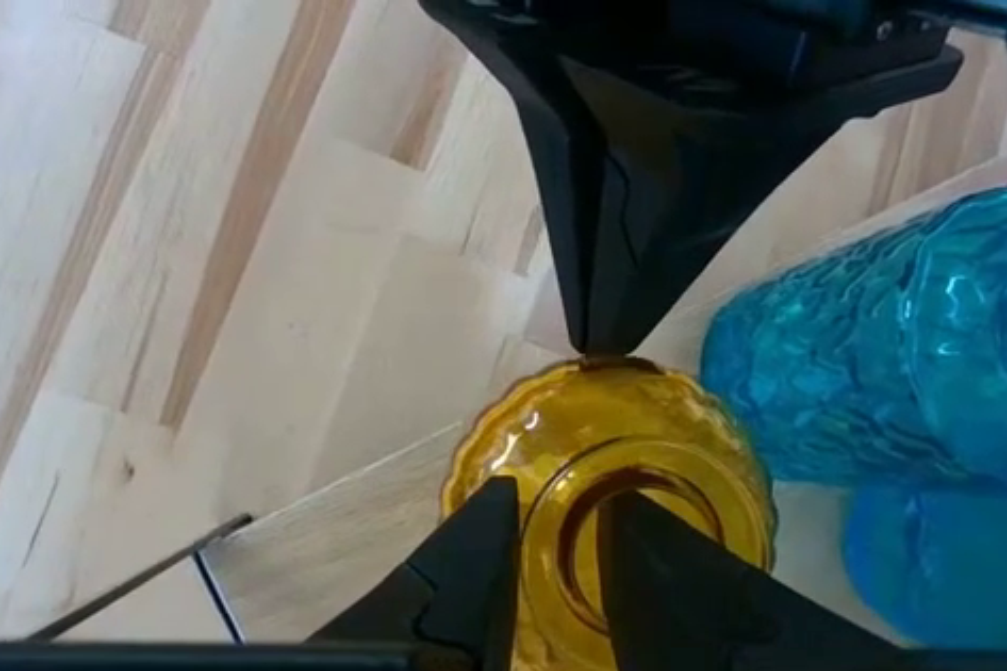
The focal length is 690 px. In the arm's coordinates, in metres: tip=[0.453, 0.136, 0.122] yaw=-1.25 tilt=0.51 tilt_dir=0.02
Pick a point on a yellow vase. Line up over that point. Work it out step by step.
Yellow vase: at (607, 427)
Spot straight below the gripper: (568, 509)
Error right in the image ≈ 0.006 m
Error up in the image ≈ 0.013 m
Image right, in the arm's axes = (cos(yaw), sin(yaw)) = (cos(-1.25), sin(-1.25)) = (0.315, -0.949)
Image up, in the arm's axes = (-sin(yaw), cos(yaw)) = (0.949, 0.315)
Move = error right × image right + error up × image up = 0.006 × (0.315, -0.949) + 0.013 × (0.949, 0.315) = (0.014, -0.002) m
New position = tip + move = (0.453, 0.136) + (0.014, -0.002) = (0.467, 0.134) m
Length of the move = √(0.014² + (-0.002)²) = 0.014 m
Lined up before the move (within 0.02 m)? 0.014 < 0.02, so yes
